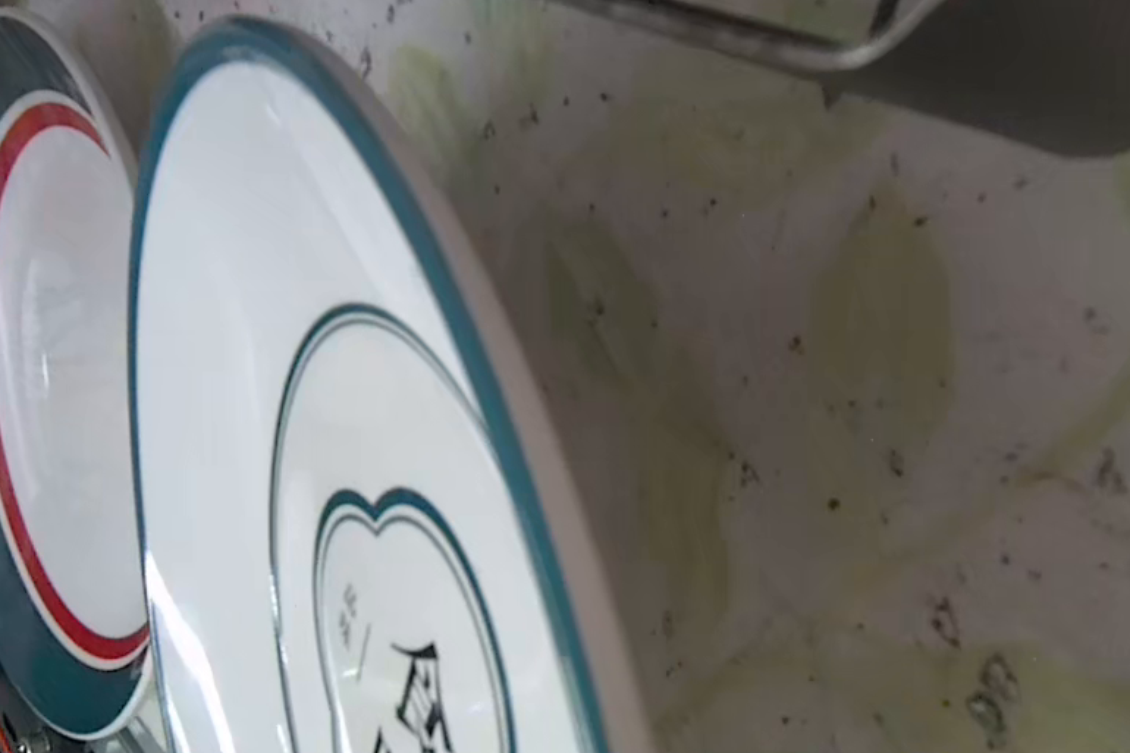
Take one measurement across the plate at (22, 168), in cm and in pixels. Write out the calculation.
Physical size ≈ 21.3 cm
Opposite edges: (20, 11), (39, 716)
Apparent size = √((39 - 20)² + (716 - 11)²) = 705 px
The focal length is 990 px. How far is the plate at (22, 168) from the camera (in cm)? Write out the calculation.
Distance from the camera = focal length · physical size / apparent size = 990 · 21.3 / 705 = 29.9 cm
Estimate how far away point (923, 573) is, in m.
0.143
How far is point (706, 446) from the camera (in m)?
0.167
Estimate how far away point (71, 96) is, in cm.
26.6
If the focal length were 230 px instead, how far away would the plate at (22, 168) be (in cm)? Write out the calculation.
Distance from the camera = focal length · physical size / apparent size = 230 · 21.3 / 705 = 6.9 cm
